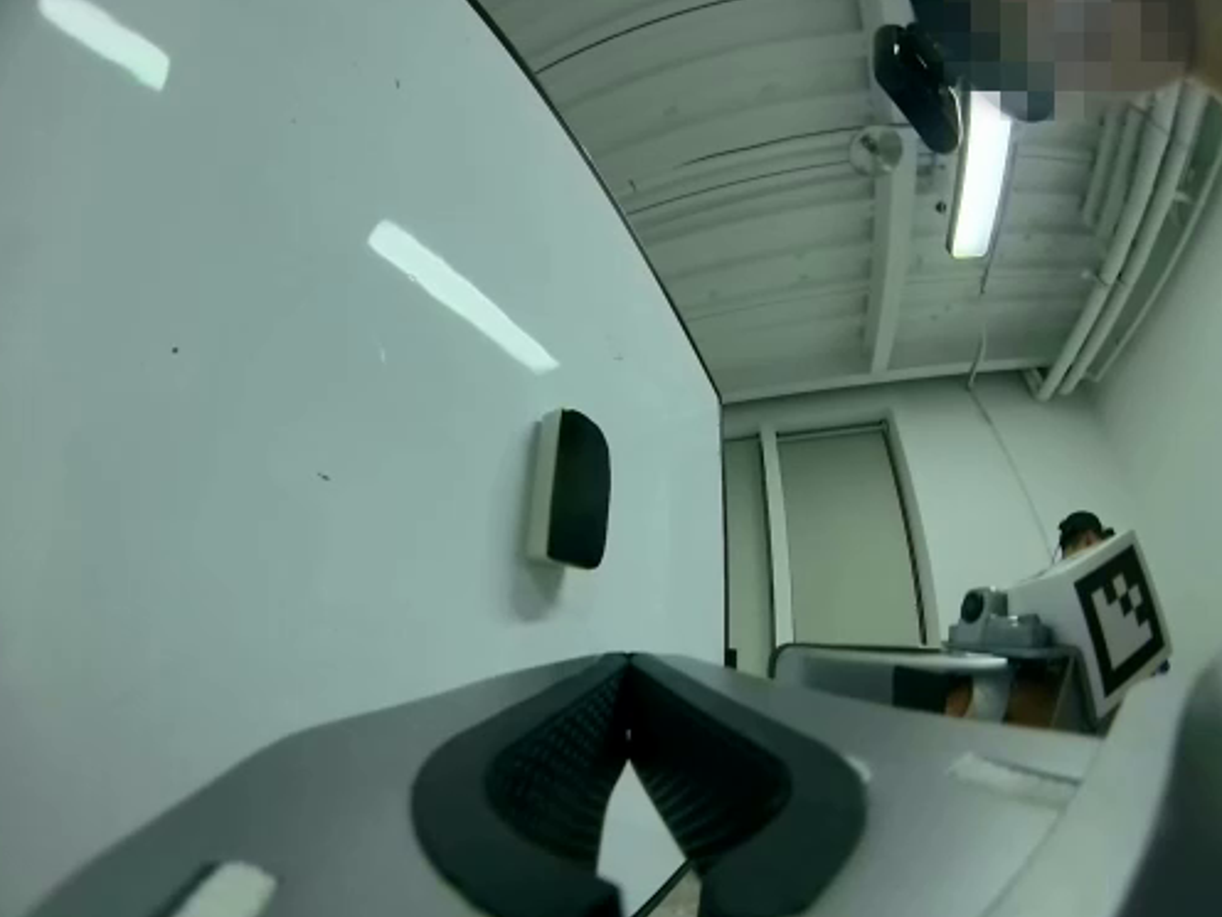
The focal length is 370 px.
Depth of the eraser seen at (572, 489) from the viewer?
A. 0.418 metres B. 0.251 metres
B
Need the eraser seen at (572, 489)'s length.
A. 0.221 metres B. 0.109 metres
B
